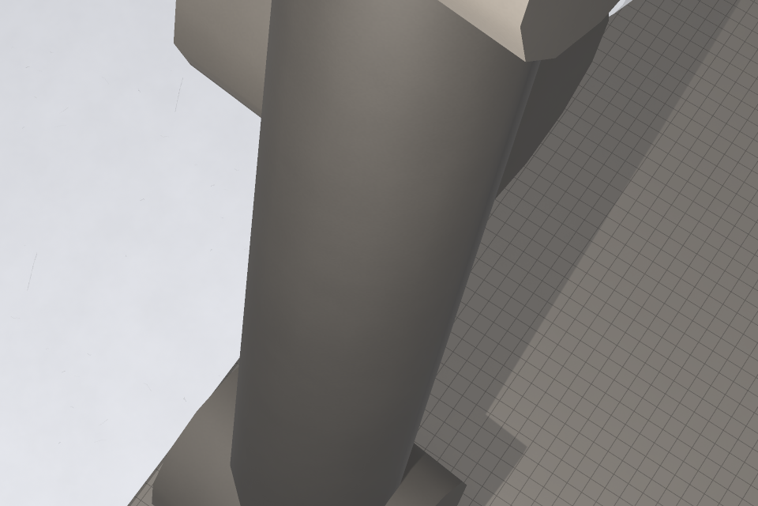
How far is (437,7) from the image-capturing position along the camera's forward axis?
346 millimetres

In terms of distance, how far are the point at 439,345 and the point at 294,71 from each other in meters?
0.154

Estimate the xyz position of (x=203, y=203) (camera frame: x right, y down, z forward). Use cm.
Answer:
(-20.6, -5.8, 188.2)

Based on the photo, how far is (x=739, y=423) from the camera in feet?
2.802

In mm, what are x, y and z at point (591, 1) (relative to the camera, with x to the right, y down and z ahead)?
(44, -52, 335)

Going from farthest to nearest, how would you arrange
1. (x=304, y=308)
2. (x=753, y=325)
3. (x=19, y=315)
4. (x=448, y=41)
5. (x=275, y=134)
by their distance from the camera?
(x=19, y=315) > (x=753, y=325) > (x=304, y=308) > (x=275, y=134) > (x=448, y=41)

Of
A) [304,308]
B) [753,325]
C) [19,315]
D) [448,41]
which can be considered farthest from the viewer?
[19,315]

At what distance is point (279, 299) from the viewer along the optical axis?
48.2 centimetres

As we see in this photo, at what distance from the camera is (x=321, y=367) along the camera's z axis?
501 mm

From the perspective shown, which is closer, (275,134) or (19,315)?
(275,134)

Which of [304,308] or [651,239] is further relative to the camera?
[651,239]

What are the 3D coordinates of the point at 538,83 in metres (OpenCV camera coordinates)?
(0.046, -0.049, 0.468)

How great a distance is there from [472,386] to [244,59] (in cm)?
42.2

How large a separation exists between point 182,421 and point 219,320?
124mm

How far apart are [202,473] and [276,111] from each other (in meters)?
0.266

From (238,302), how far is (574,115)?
95.9cm

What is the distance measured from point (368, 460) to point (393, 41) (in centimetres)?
24.0

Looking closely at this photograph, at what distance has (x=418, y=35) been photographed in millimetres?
354

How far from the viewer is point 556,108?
0.509 metres

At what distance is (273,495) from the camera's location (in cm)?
60.1

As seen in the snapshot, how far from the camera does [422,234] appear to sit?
0.430 m

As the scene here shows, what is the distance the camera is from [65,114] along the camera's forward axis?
192.6cm
